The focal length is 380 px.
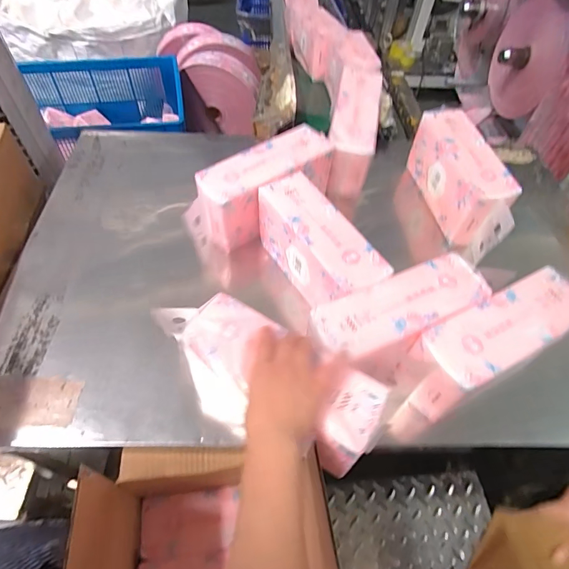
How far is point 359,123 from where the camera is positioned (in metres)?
0.749

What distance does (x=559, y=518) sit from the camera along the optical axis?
0.433 metres

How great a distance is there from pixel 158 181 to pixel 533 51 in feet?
5.126

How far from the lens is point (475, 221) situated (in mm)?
685

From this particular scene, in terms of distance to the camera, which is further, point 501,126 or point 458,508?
point 501,126

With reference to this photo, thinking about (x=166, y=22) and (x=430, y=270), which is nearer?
(x=430, y=270)

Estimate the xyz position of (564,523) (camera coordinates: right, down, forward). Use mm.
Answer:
(315, 269, 430)

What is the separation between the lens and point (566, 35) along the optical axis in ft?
4.354

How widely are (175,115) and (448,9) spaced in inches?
66.76

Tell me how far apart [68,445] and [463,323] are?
0.547m

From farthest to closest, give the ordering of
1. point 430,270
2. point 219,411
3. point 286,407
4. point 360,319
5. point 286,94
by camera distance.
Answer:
point 286,94 > point 219,411 > point 430,270 > point 360,319 > point 286,407

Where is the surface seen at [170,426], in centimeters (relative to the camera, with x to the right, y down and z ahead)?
(-15.9, 19.8, 53.2)

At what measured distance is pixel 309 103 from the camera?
4.357 ft

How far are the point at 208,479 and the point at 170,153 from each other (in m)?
0.687

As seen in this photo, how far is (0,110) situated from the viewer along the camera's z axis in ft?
3.054

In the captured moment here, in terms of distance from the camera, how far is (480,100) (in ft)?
6.342

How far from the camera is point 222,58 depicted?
172.4cm

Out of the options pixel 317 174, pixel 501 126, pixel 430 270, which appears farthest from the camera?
pixel 501 126

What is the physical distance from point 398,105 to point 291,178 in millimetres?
1850

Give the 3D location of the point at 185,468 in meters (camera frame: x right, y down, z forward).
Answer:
(-0.138, 0.258, 0.535)

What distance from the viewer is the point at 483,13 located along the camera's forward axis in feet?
5.858

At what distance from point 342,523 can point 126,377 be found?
1.608 feet

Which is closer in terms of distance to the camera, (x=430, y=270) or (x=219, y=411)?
(x=430, y=270)
